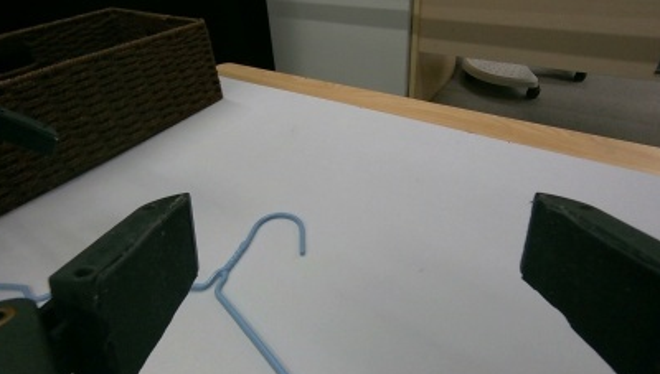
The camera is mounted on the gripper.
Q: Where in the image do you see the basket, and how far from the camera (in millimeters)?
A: (93, 86), 411 mm
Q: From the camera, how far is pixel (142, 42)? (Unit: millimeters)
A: ~439 mm.
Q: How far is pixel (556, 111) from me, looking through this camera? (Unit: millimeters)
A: ~1557 mm.
